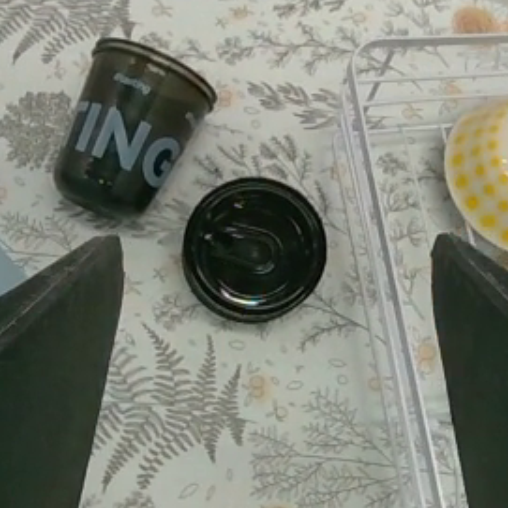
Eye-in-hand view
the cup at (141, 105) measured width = 70 millimeters
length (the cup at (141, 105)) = 105 millimeters
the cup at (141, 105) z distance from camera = 453 millimeters
